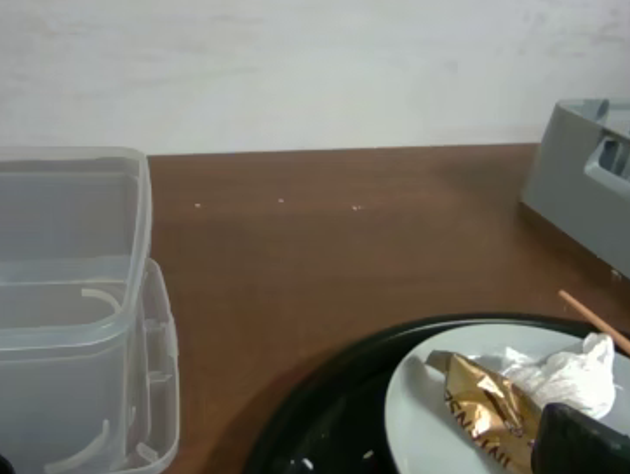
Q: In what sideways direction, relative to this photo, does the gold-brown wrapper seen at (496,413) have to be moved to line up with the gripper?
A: left
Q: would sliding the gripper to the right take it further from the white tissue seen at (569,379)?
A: no
